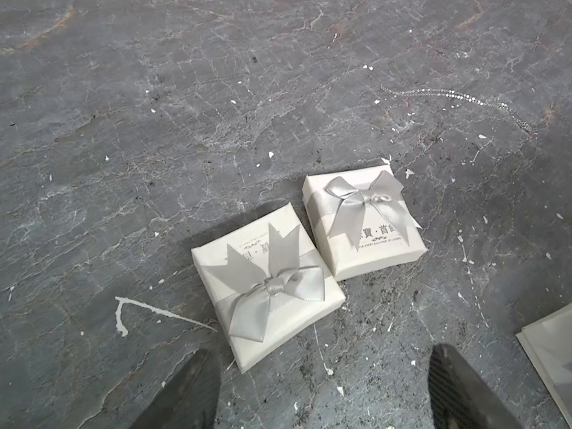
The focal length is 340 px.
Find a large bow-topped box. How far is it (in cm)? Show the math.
Position in the image: (272, 288)
Edges: (242, 227), (293, 335)
Apparent span = √((293 - 242)² + (335 - 227)²) = 119 px
True span ≈ 7.3 cm
Distance = focal length × true span / apparent span = 340 × 7.3 / 119 = 20.9 cm
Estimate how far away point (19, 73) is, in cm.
31.3
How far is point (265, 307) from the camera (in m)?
0.205
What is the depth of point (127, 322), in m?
0.225
